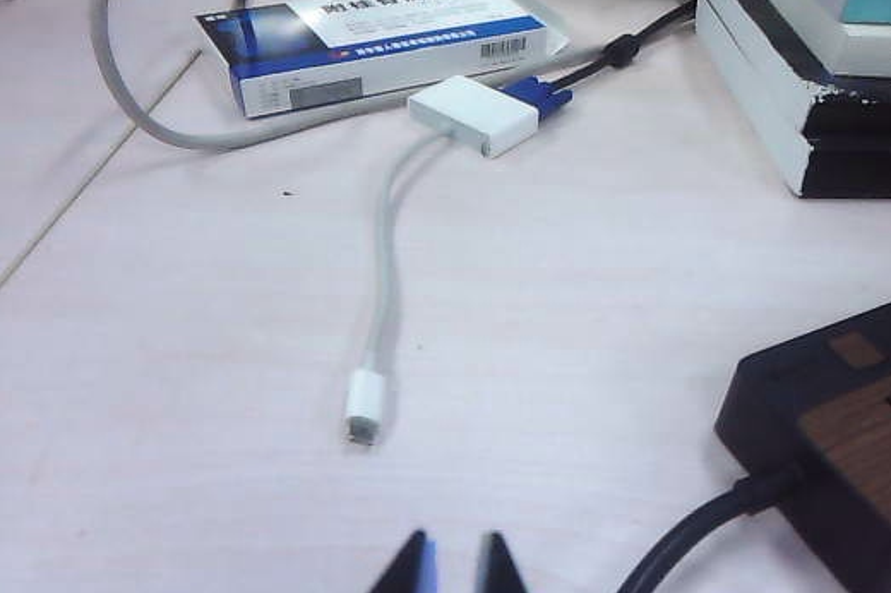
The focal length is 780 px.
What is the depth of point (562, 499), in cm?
24.0
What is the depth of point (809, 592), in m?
0.221
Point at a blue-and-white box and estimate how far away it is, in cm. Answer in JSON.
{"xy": [374, 33], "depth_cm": 45.9}
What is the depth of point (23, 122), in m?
0.396
